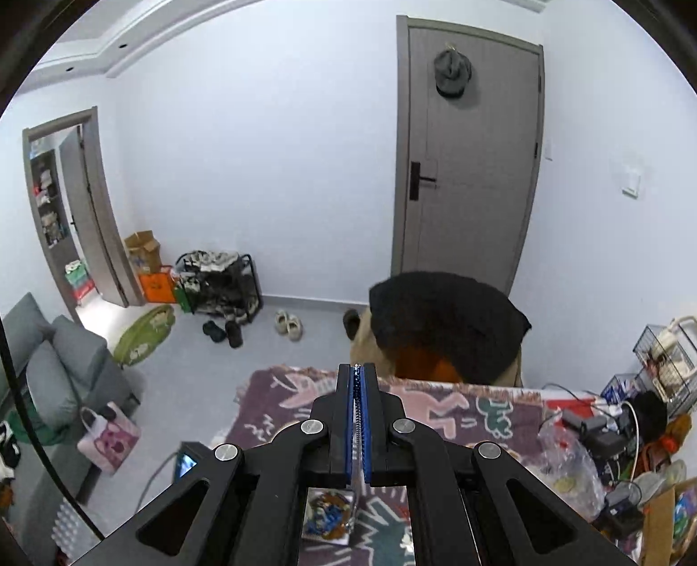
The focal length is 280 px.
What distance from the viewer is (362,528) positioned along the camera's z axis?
1.186 ft

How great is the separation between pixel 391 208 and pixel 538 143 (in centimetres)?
105.0

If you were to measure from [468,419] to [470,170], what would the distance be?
1.386m

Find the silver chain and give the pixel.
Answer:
(359, 423)

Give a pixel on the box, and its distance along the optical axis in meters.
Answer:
[328,515], 0.363 meters

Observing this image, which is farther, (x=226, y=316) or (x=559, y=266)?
(x=226, y=316)

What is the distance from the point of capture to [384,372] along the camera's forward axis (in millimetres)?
800

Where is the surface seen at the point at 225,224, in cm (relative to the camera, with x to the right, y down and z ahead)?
(-91.0, -44.5, 188.5)

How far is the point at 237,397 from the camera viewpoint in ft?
2.221

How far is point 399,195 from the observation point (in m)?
1.588

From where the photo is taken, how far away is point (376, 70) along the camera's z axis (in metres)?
1.211

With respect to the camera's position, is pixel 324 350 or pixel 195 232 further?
pixel 195 232

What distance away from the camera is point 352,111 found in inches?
54.03

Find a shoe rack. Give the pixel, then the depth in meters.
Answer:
(220, 285), 1.935 meters

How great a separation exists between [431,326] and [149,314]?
8.347 ft

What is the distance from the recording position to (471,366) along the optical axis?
27.67 inches

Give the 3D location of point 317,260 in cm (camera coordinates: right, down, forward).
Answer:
(-21.9, -16.0, 194.1)

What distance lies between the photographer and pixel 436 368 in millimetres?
850

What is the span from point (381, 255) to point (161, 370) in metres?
1.779

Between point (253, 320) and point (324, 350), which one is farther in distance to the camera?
point (253, 320)
